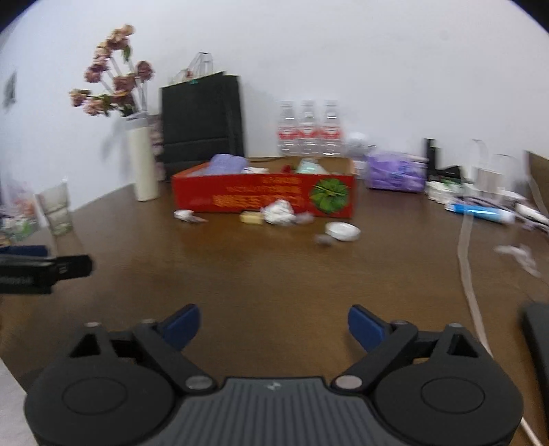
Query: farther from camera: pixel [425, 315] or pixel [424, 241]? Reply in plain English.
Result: Pixel [424, 241], I'd say.
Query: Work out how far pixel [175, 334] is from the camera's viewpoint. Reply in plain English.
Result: About 0.101 meters from the camera.
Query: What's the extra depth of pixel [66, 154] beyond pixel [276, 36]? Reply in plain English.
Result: Just about 0.386 meters.
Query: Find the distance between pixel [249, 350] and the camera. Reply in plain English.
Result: I'd say 0.178 meters.
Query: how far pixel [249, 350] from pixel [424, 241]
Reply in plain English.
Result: roughly 0.283 meters
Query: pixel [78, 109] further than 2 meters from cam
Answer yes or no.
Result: no
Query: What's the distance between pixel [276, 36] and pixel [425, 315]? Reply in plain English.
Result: The distance is about 0.817 meters.
